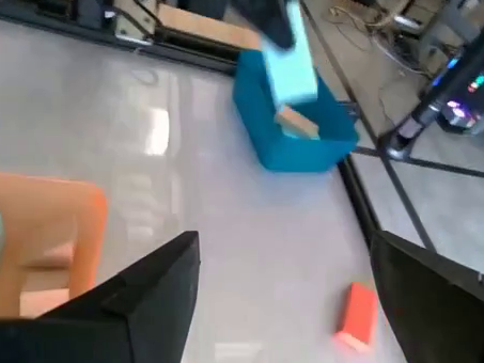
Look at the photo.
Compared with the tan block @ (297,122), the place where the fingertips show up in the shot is lower.
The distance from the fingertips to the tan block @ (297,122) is 396 mm.
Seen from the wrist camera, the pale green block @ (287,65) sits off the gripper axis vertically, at 54 mm up.
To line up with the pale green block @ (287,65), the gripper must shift right.
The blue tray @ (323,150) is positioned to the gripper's right.
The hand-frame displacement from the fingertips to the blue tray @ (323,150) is 82 mm right, 47 mm down and 328 mm forward.
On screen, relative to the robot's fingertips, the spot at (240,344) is lower.
